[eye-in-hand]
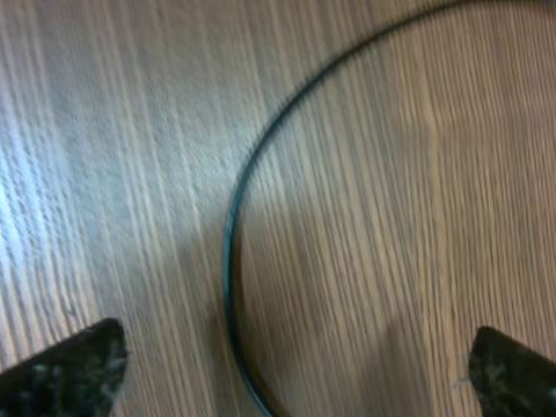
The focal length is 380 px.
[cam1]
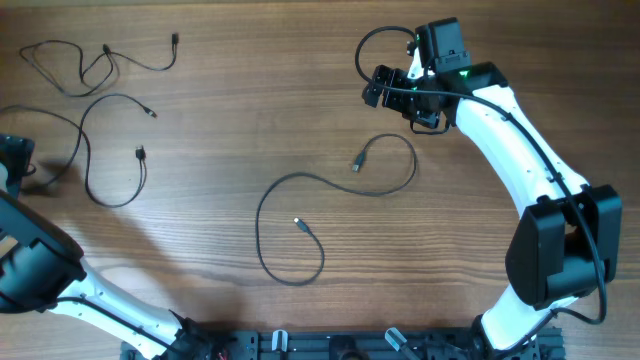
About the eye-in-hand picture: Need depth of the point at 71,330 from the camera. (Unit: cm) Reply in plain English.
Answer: Approximately 13.2 centimeters.
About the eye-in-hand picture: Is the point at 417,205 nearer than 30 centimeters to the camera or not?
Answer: yep
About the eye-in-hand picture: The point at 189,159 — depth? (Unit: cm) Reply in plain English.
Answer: Roughly 13.7 centimeters.
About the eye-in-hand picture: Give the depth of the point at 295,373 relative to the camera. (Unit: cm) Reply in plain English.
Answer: 14.0 centimeters, roughly.
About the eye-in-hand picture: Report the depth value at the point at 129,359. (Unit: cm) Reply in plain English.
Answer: 13.4 centimeters from the camera.
